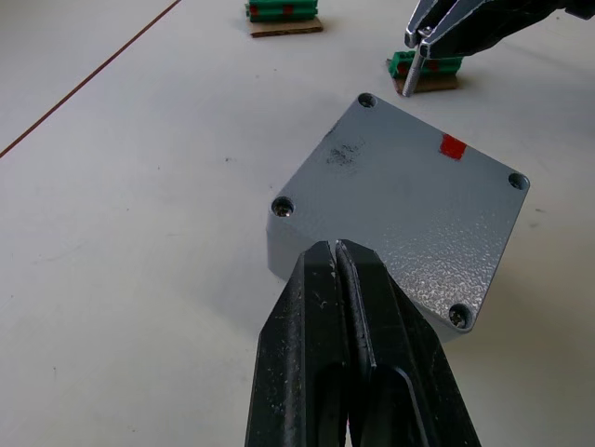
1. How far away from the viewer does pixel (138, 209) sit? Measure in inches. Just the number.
6.9
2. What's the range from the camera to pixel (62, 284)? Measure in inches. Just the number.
6.1
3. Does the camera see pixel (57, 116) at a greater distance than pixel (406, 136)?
yes
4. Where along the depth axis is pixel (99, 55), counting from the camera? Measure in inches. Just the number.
8.5
